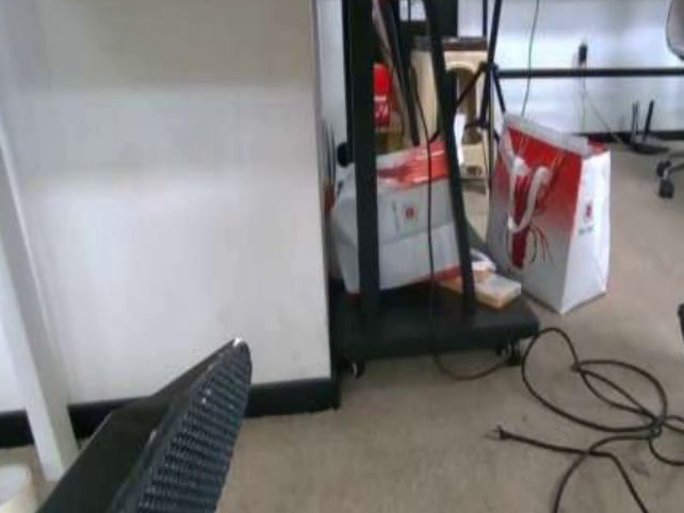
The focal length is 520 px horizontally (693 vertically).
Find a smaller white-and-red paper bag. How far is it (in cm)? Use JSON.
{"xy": [558, 214], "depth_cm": 120.1}
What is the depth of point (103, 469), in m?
0.08
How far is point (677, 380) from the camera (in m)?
1.02
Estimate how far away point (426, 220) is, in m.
1.04
